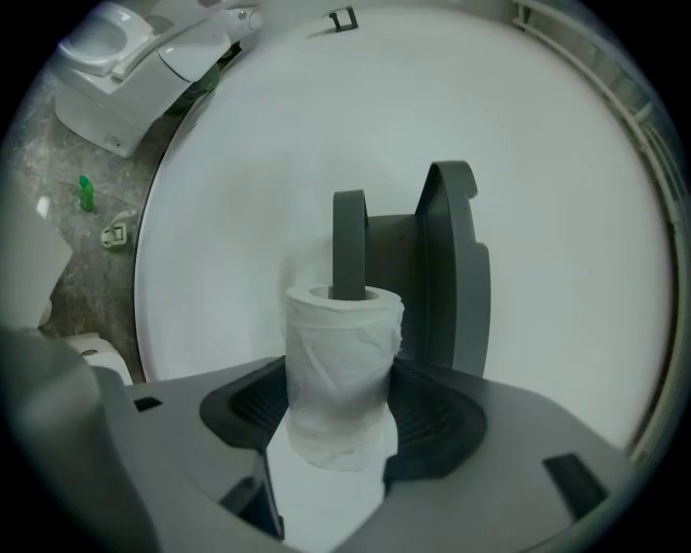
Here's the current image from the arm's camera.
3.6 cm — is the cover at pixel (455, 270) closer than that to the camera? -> No
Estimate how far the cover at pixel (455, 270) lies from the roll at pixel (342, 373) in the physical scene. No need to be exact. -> Approx. 7 cm
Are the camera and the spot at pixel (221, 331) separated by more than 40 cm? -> No
